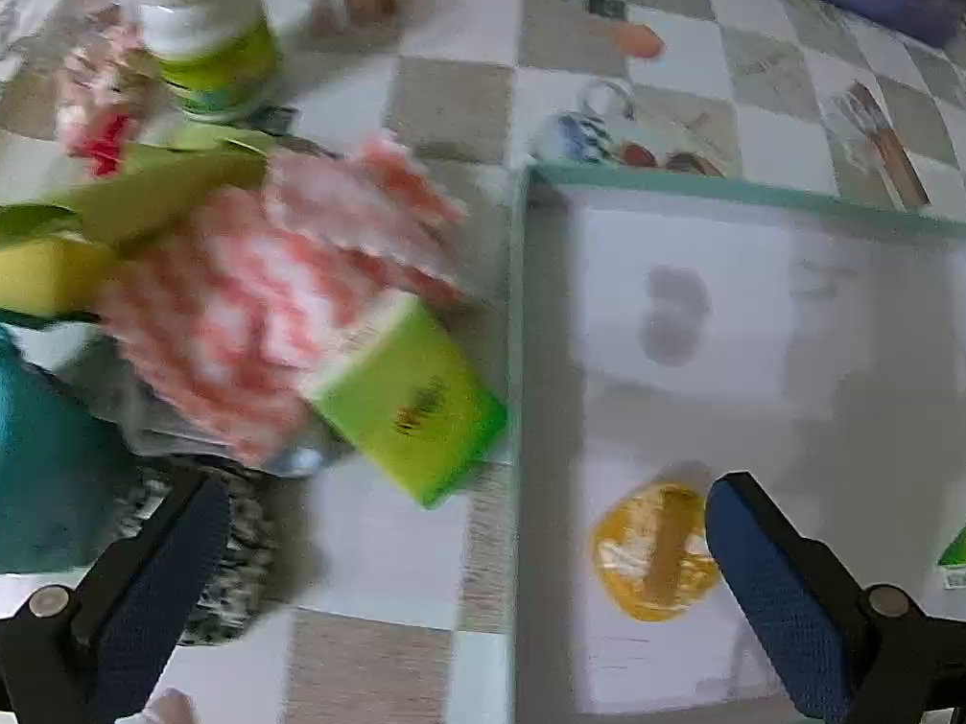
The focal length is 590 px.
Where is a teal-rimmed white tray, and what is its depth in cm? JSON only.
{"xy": [801, 204], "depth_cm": 23.7}
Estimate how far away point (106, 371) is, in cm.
18.1
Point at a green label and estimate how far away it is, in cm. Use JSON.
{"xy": [222, 74], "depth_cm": 23.3}
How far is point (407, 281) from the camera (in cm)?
20.7
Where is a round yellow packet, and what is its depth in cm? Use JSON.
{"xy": [647, 560], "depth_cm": 18.5}
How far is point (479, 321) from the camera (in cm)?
23.6
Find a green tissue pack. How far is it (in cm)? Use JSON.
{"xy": [413, 409], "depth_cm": 18.4}
